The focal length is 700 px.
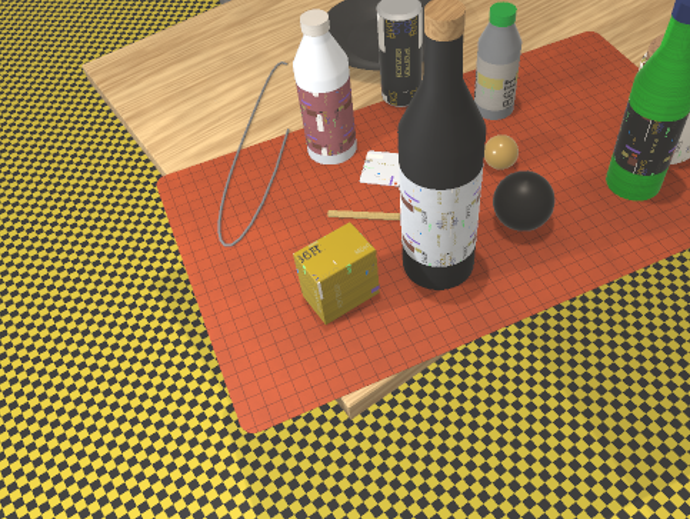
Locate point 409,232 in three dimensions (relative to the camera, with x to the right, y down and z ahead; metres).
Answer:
(0.062, -0.026, 0.670)

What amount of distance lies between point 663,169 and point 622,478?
673mm

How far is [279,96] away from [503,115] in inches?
11.72

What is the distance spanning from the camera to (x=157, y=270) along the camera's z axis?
1569 millimetres

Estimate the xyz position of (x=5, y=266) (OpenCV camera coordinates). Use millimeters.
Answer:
(-781, 16, 1617)

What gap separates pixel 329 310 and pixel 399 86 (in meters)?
0.33

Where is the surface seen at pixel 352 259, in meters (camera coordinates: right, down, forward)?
(0.007, 0.000, 0.661)

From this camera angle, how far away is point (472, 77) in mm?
925

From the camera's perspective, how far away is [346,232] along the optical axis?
2.240 ft

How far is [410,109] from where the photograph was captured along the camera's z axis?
57.5 centimetres

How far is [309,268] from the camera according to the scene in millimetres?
660

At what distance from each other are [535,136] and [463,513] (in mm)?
673

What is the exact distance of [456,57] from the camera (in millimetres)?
524

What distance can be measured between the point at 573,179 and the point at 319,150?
0.981ft

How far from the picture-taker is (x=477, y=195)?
0.63 metres

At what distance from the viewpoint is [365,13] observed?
1024 mm

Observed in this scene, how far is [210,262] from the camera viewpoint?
769 mm

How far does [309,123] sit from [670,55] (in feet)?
1.26
